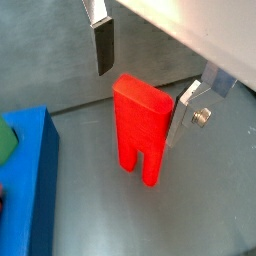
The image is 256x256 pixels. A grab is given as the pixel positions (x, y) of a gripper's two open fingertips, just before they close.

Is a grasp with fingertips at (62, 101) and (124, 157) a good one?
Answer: No

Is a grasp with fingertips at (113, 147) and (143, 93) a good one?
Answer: Yes

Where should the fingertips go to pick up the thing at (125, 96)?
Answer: [[105, 128], [175, 129]]

